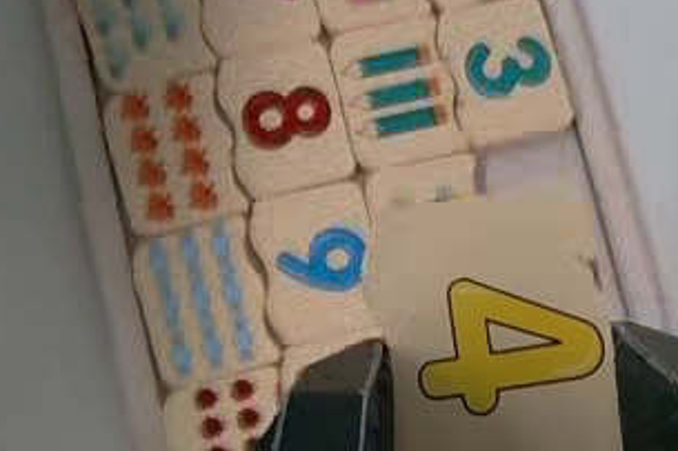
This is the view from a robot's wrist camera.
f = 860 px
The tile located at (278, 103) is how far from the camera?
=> Estimated at 0.205 metres.
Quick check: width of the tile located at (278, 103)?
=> Best guess: 0.026 metres.
